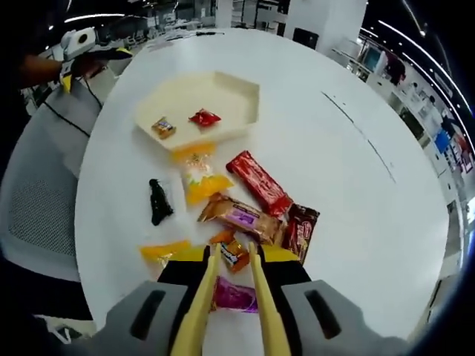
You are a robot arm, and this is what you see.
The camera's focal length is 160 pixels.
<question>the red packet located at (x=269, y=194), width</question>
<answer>approx. 1.1 inches</answer>
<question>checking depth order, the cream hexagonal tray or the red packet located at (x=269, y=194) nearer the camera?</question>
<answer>the red packet</answer>
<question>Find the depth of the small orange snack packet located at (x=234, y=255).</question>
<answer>approx. 5.4 inches</answer>
